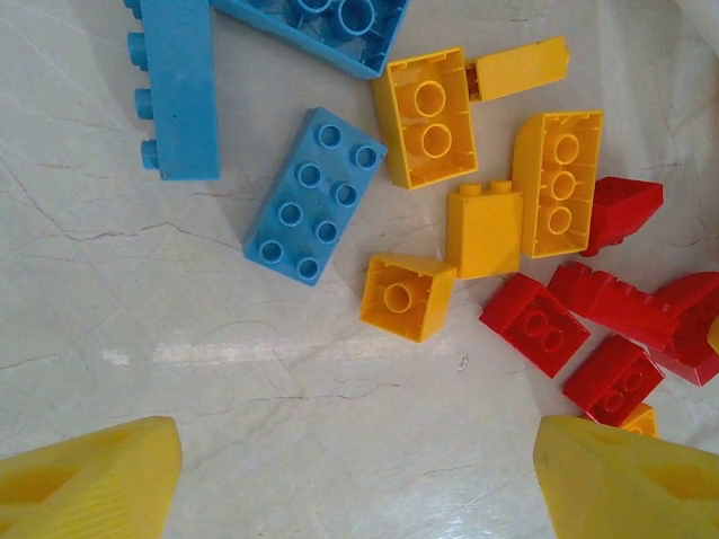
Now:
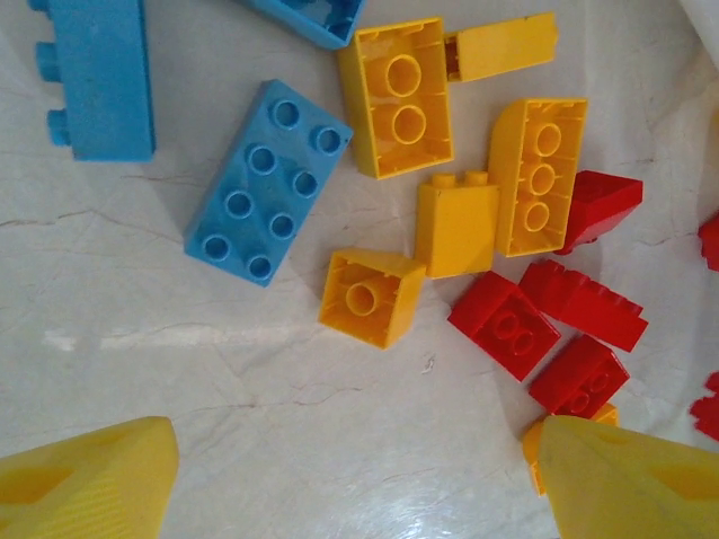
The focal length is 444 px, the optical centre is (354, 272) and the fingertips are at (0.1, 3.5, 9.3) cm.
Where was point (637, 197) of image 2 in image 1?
[657, 200]
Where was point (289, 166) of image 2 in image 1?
[332, 180]
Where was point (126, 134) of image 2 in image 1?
[202, 158]
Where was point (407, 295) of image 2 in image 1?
[439, 294]
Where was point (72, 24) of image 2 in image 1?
[162, 73]
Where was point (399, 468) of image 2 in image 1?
[438, 463]
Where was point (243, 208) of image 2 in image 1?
[294, 216]
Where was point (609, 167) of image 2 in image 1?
[632, 172]
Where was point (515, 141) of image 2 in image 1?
[535, 151]
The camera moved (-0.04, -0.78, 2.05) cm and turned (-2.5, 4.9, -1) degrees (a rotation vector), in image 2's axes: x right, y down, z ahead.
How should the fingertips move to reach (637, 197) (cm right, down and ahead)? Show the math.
Match in image 1: (657, 200)
Lens distortion: small
Without the rotation = (657, 200) rotated by (2.5, -4.9, 1) degrees = (608, 189)
Shift in x = 608 - 637 = -29 px
Pixels from centre = 608 - 354 = 254 px
Depth = (focal length × move right - pixels from centre × move ahead) / shift = (444 × (-0.04) - 254 × 2.05) / (-29) = (-17.76 - 520.7) / (-29) = -538.46 / (-29) = 18.6 cm
Right of the camera ≈ 12.0 cm
Down from the camera ≈ -3.1 cm
Offset = (right, down, depth) - fingertips = (12.0, -3.1, 18.6) - (0.1, 3.5, 9.3) = (11.9, -6.6, 9.3) cm
Would the fingertips close on that exact spot? no
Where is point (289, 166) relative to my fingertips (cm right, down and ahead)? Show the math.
Match in image 1: (332, 180)
Lens distortion: small
Without the rotation = (332, 180) rotated by (2.5, -4.9, 1) degrees = (295, 158)
Shift in y = 158 - 166 = -8 px, too small to triangulate
Estimated depth ≈ 14.7 cm
Right of the camera = (x - centre x) × depth / focal length = (289 - 354) × 14.7 / 444 = -2.2 cm
Down from the camera = (y - centre y) × depth / focal length = (166 - 272) × 14.7 / 444 = -3.5 cm
Offset = (right, down, depth) - fingertips = (-2.2, -3.5, 14.7) - (0.1, 3.5, 9.3) = (-2.3, -7.0, 5.4) cm
Would the fingertips close on that exact spot? no
